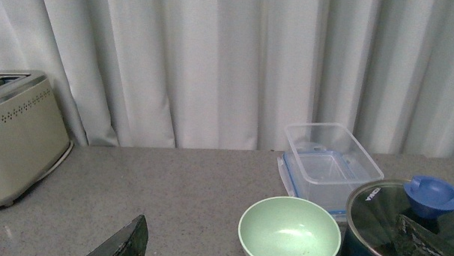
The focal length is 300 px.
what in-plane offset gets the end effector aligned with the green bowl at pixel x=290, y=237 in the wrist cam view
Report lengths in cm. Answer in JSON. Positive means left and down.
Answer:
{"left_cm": -6.5, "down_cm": 25.6}
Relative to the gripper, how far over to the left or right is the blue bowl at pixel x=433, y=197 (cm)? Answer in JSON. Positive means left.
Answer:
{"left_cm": -20.7}
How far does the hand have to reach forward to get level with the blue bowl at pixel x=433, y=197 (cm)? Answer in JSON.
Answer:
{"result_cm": 18.8}
